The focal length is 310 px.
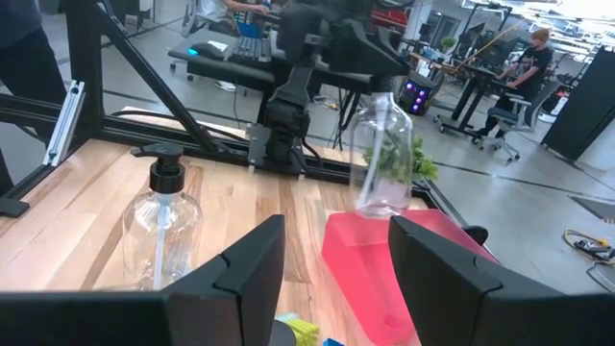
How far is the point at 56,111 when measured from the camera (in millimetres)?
588

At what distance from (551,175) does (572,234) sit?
1769mm

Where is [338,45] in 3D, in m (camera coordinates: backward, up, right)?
(-0.344, 0.141, 0.035)

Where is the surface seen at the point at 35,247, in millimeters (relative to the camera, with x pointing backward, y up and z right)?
(-384, -91, -336)

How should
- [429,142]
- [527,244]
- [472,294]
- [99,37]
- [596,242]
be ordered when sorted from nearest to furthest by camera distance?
[472,294], [99,37], [527,244], [596,242], [429,142]

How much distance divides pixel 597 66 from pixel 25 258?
6199 millimetres

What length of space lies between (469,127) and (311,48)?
521.1 centimetres

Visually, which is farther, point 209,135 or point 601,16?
point 601,16

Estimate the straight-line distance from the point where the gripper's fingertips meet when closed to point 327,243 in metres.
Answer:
0.391

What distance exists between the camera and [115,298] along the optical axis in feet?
0.117

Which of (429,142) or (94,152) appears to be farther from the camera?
(429,142)

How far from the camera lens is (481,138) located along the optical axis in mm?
4727

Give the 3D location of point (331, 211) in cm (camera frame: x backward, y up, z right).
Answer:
(-62.2, -7.5, 4.7)

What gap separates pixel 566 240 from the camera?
2804mm

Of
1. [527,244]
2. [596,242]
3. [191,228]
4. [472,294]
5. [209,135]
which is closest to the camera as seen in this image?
[472,294]

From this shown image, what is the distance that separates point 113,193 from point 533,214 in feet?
12.051

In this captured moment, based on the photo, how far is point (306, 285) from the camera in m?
0.449

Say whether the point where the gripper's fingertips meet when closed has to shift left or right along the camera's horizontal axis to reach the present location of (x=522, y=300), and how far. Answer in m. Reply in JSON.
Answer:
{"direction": "right", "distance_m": 0.024}

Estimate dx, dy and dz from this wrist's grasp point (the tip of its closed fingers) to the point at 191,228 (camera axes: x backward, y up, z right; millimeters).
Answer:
(-221, -39, -132)

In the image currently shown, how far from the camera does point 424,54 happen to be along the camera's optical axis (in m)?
4.759

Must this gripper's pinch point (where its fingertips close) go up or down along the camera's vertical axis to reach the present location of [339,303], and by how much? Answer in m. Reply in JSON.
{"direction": "down", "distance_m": 0.163}

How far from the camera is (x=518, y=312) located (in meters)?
0.050

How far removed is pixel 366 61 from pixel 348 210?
366mm

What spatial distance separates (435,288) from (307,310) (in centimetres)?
37.2

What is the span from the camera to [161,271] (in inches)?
13.25

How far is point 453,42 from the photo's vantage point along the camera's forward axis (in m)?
4.652

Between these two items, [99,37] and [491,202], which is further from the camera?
[491,202]
